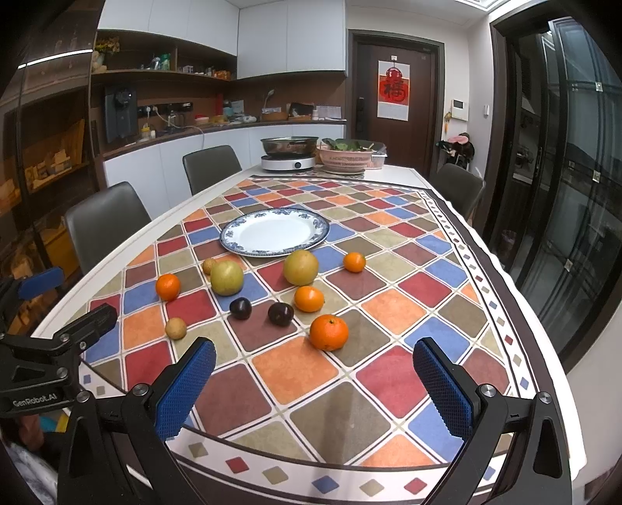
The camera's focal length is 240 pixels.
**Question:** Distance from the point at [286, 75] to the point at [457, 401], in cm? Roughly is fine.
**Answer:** Roughly 244 cm in a straight line.

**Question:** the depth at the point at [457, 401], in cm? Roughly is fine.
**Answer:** Looks like 6 cm.

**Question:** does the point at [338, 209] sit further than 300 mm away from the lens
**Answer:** Yep.

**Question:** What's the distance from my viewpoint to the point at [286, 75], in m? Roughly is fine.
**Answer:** 1.66 m from the camera.

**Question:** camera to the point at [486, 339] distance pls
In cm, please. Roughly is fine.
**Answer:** About 25 cm.

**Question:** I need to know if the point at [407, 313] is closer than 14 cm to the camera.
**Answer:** Nope.

